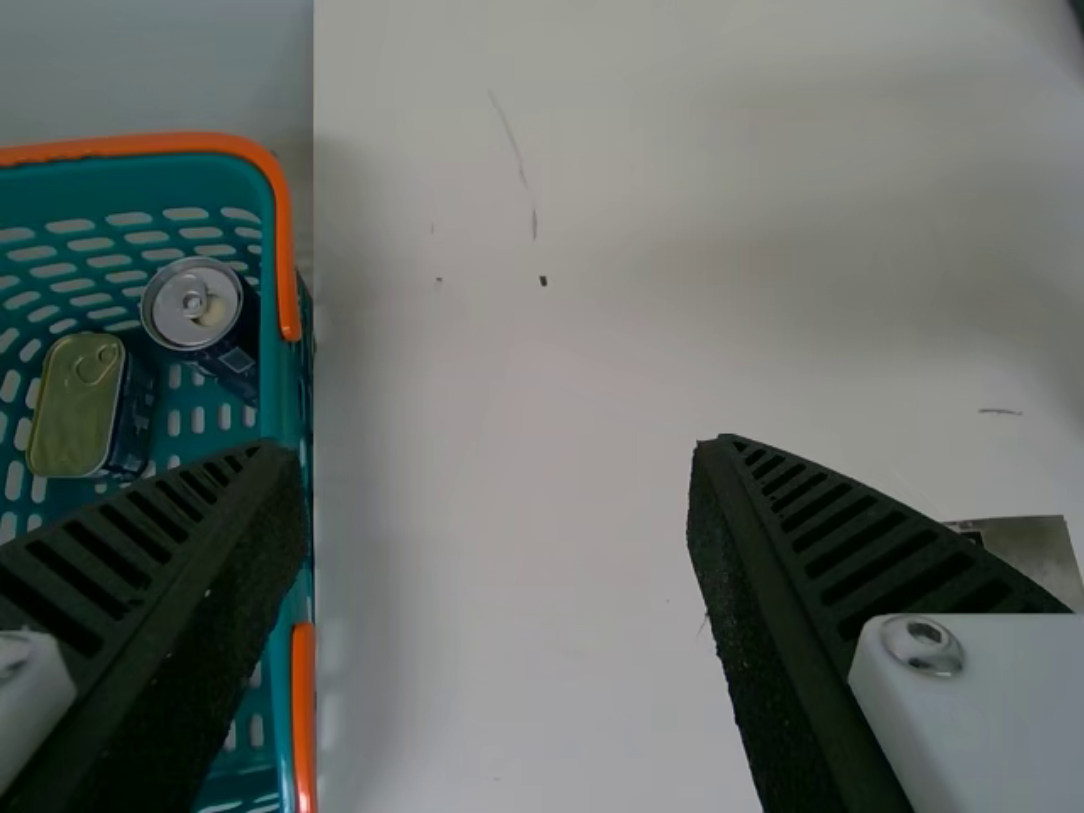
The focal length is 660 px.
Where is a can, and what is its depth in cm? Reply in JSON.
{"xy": [197, 305], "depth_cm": 35.0}
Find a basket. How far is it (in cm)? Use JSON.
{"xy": [95, 212], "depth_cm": 37.5}
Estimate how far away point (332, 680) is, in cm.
31.3
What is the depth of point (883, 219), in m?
0.383
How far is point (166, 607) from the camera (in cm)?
7.7
